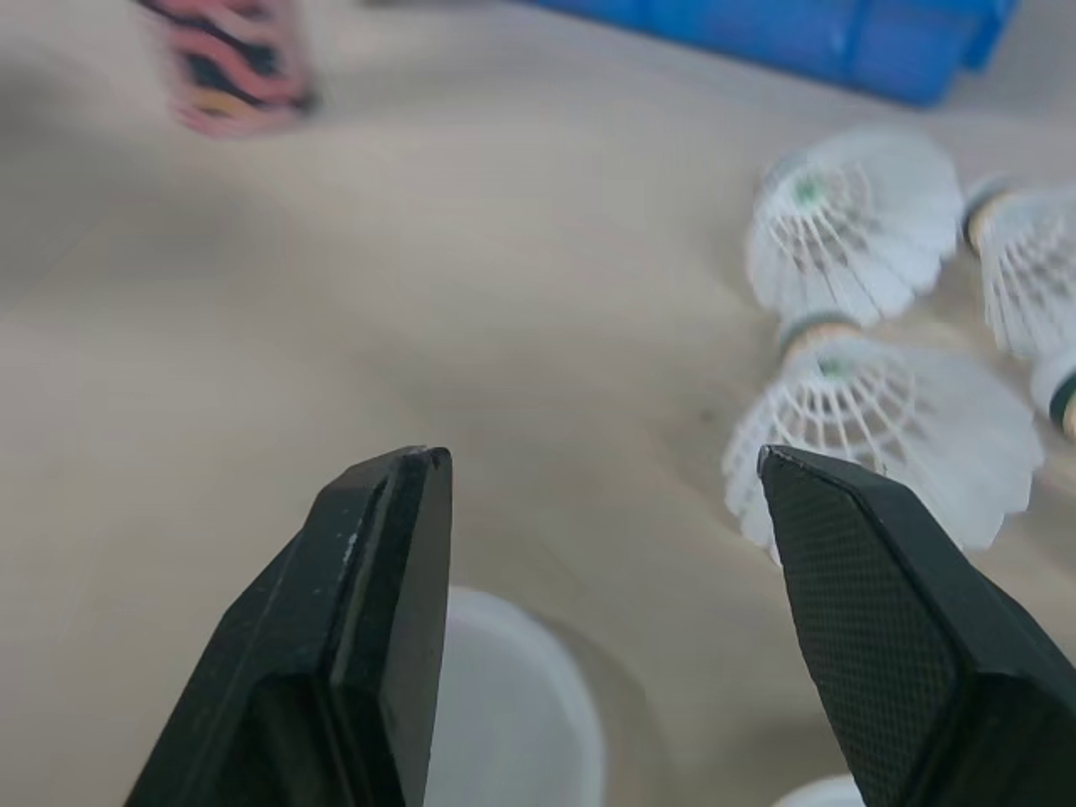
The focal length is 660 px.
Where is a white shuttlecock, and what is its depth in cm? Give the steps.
Pixel: (858, 210)
Opposite edges: (756, 216), (958, 234)
Size in pixels = √((958 − 756)² + (234 − 216)²) = 203 px
Physical size ≈ 6.4 cm
Distance = focal length × physical size ÷ size in pixels = 660 × 6.4 ÷ 203 = 20.8 cm
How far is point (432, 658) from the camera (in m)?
0.076
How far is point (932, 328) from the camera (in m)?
0.215
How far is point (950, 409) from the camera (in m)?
0.166
